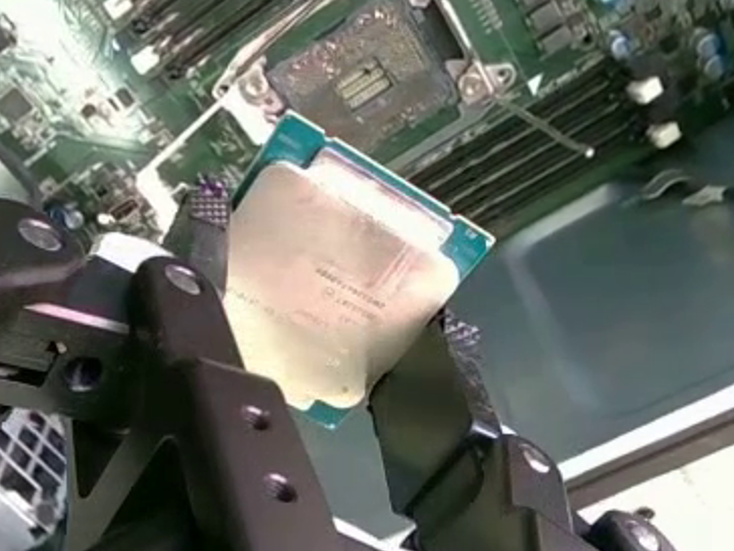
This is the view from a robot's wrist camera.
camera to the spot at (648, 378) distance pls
About 25.2cm
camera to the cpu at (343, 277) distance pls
About 14.7cm
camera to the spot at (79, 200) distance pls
About 33.7cm
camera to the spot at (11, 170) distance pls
About 31.6cm
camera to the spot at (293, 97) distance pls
About 32.2cm
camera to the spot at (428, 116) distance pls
About 33.1cm
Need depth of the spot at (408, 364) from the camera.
About 15.1cm
